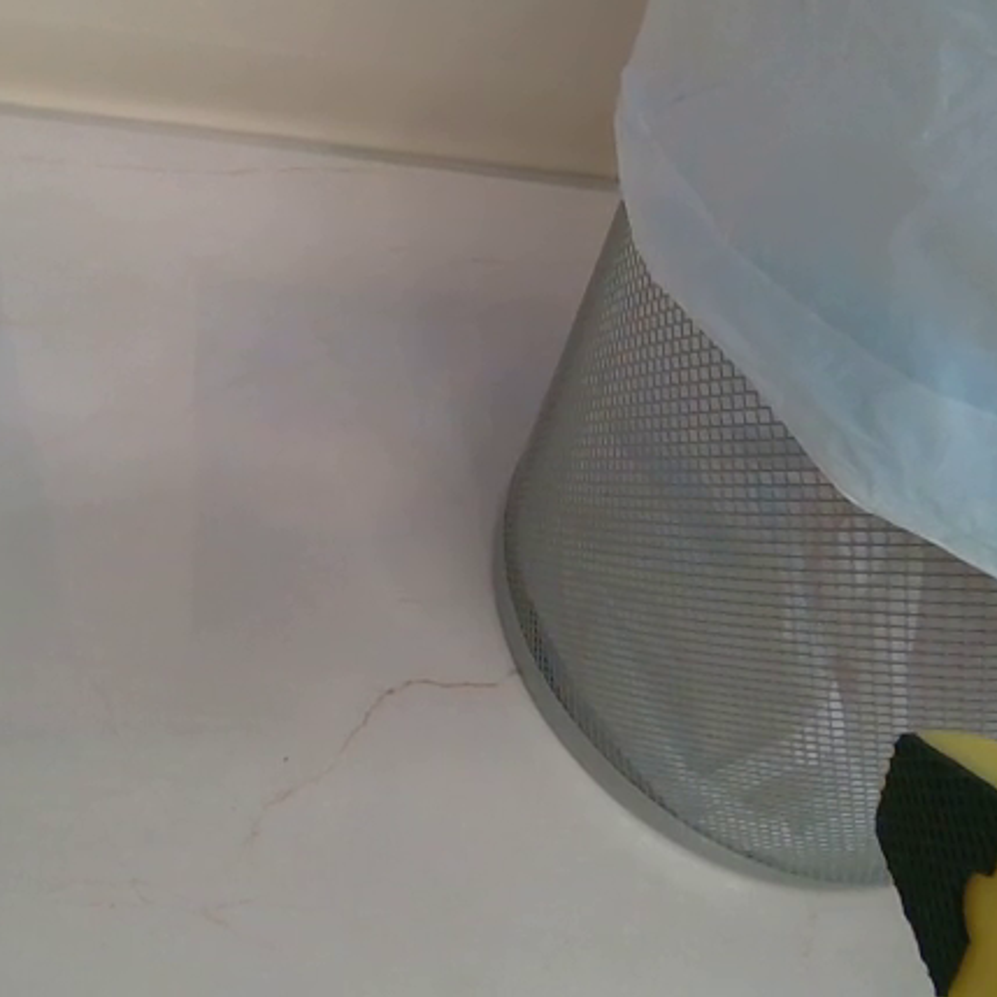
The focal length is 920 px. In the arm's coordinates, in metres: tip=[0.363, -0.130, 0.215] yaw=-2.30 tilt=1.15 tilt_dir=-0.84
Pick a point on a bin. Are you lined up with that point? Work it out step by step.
Bin: pixel (712, 651)
Spot straight below the gripper: below the image
Offset right in the image ≈ 0.101 m
Offset up in the image ≈ 0.075 m
Image right, in the arm's axes = (cos(yaw), sin(yaw)) = (cos(-2.30), sin(-2.30)) = (-0.666, -0.746)
Image up, in the arm's axes = (-sin(yaw), cos(yaw)) = (0.746, -0.666)
Move = offset right · image right + offset up · image up = 0.101 · (-0.666, -0.746) + 0.075 · (0.746, -0.666) = (-0.011, -0.125) m
Target = tip + move = (0.363, -0.130) + (-0.011, -0.125) = (0.352, -0.255) m
Length of the move = √((-0.011)² + (-0.125)²) = 0.125 m
Lined up (within 0.02 m)? 0.125 ≥ 0.02, so no
